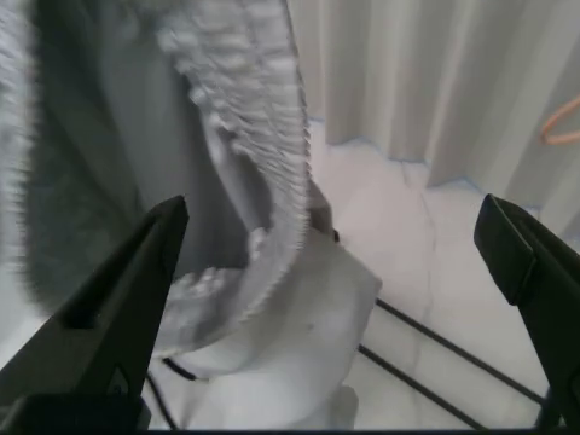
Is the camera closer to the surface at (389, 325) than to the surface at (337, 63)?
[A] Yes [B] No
[A] Yes
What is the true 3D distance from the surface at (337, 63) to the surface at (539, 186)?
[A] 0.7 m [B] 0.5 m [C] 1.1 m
[A] 0.7 m
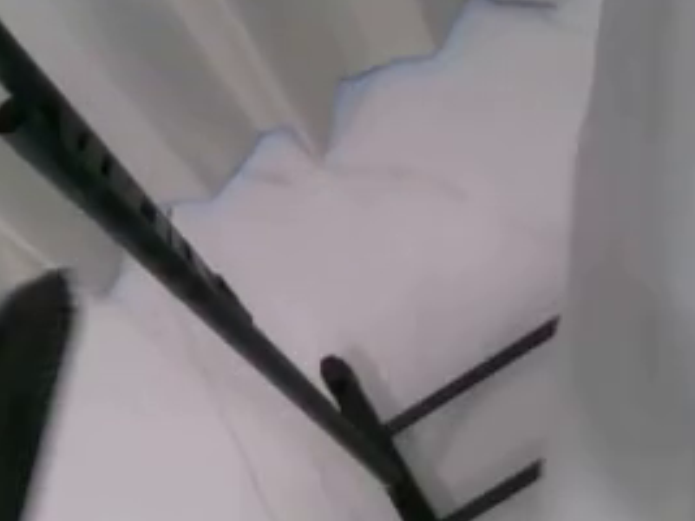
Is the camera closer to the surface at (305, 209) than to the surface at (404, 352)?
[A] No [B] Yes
[A] No
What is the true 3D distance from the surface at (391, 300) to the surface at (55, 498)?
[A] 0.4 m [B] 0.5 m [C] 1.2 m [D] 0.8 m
[B] 0.5 m
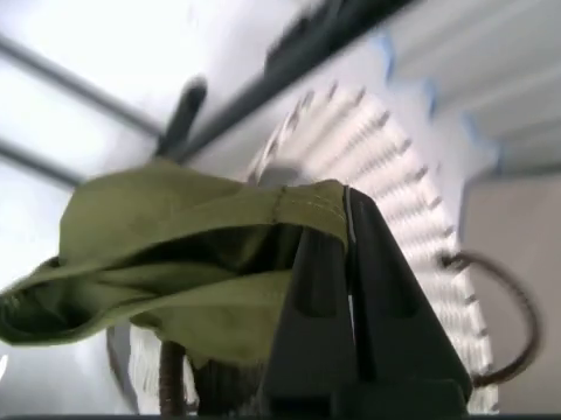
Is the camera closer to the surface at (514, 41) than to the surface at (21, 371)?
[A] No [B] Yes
[A] No
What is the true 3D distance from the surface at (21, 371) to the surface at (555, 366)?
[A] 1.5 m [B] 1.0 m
[B] 1.0 m
